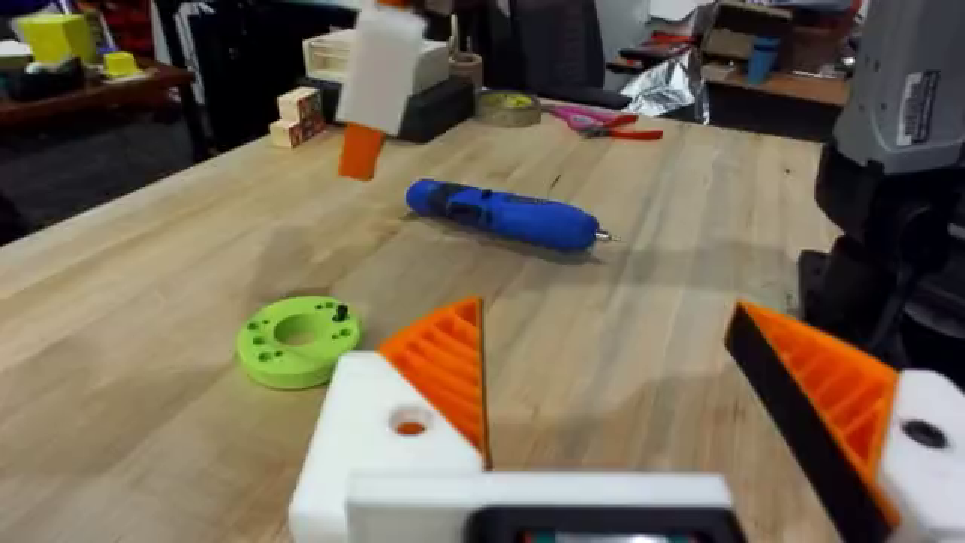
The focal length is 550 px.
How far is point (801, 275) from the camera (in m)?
0.509
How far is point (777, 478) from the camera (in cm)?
33.6
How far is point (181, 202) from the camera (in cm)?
60.7
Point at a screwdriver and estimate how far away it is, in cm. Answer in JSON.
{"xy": [545, 223], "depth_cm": 52.7}
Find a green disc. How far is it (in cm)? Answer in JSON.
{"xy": [293, 340], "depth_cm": 42.0}
